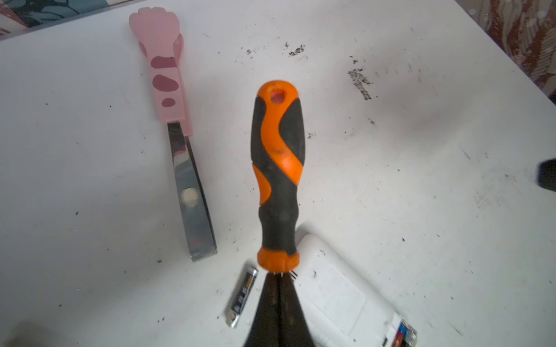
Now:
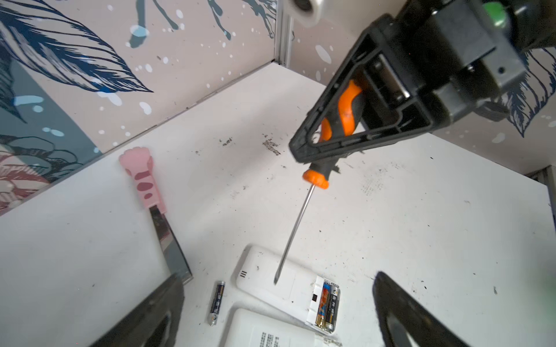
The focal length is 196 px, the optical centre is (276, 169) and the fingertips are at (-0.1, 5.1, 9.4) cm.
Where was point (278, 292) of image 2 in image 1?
[336, 318]
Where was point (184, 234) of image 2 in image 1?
[214, 182]
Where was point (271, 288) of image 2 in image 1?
[327, 310]
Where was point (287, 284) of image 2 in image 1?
[352, 313]
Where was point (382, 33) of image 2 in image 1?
out of view
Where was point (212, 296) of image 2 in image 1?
[237, 285]
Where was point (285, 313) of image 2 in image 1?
out of view
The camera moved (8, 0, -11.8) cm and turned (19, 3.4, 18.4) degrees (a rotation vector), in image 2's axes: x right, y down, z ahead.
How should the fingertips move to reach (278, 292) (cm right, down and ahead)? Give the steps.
Same point in image 1: (336, 318)
Lens distortion: small
With the camera's turn undone = (336, 318) rotated by (-19, -3.4, -18.4) degrees = (415, 412)
Shift in x = 415 - 278 = 137 px
Pixels from centre = 415 - 276 = 139 px
Depth = (focal length * move right - pixels from centre * move ahead) / shift = (196 * 8 - 139 * (-11.8)) / 137 = (1568 - (-1640.2)) / 137 = 3208.2 / 137 = 23.4 cm
Right of the camera: about 0.2 cm
Down from the camera: about 13.8 cm
Offset = (right, down, depth) - fingertips = (0.2, 13.8, 23.4) - (-0.1, 5.1, 9.4) = (0.3, 8.7, 14.0) cm
Between the fingers? no
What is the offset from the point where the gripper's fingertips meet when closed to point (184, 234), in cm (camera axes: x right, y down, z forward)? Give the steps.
Same point in image 1: (214, 182)
Lens distortion: small, but non-square pixels can throw off triangulation
Depth by eye: about 28.9 cm
Right of the camera: about -13.6 cm
Down from the camera: about 9.0 cm
Offset = (right, down, depth) - fingertips = (-13.6, 9.0, 28.9) - (-0.1, 5.1, 9.4) = (-13.5, 3.9, 19.5) cm
Between the fingers? no
